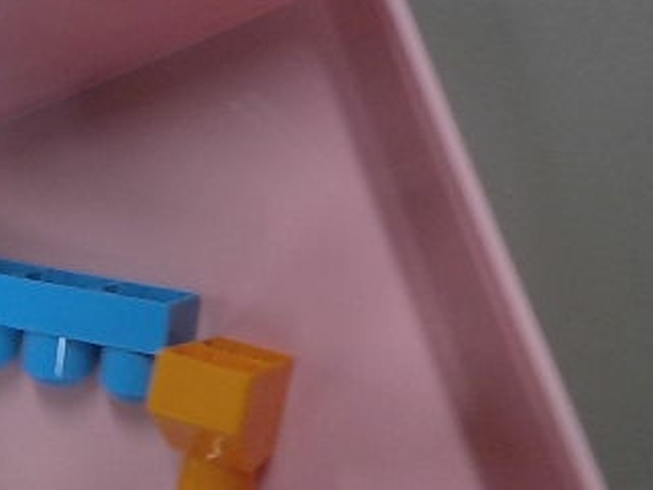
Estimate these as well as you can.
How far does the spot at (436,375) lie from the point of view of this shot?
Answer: 347 millimetres
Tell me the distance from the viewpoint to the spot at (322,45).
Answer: 361 millimetres
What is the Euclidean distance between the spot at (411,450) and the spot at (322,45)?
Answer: 155 millimetres
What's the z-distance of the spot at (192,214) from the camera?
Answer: 370 millimetres
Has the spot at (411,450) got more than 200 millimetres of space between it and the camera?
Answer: Yep
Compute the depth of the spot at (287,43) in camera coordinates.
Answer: 364 millimetres
